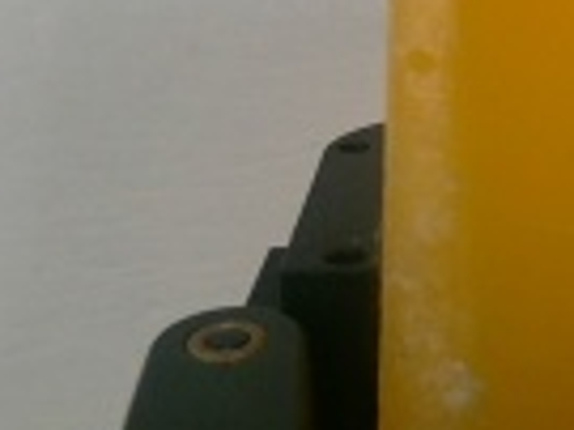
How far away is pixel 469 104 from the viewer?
2.59 inches

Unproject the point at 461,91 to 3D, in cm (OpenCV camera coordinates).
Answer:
(1.3, -0.9, 6.6)

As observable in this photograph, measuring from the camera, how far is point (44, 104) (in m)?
0.159

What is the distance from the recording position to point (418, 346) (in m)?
0.065

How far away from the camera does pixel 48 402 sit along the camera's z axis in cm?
14.8

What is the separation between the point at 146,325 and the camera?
14.8 cm

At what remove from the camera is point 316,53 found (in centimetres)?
15.3

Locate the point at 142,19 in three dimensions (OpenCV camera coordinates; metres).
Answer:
(-0.022, -0.032, 0.159)

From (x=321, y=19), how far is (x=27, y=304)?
6.4 centimetres

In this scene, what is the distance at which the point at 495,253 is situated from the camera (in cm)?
6.4

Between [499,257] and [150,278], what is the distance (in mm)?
93

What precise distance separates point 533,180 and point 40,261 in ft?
0.345

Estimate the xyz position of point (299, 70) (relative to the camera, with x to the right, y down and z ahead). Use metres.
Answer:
(0.003, -0.023, 0.153)

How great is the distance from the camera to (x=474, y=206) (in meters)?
0.064

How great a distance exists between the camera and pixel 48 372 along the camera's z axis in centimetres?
14.9
